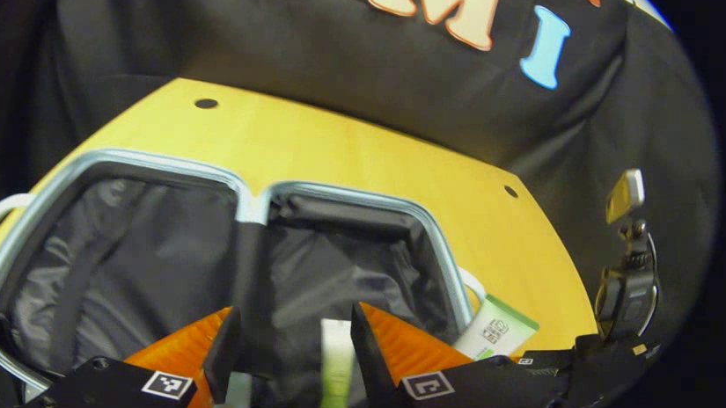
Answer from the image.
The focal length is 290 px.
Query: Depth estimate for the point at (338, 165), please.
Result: 508 mm
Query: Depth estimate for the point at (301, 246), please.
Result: 320 mm
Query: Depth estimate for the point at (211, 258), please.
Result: 234 mm
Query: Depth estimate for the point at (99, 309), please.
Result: 141 mm
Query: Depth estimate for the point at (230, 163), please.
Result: 400 mm
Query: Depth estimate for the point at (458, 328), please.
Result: 257 mm
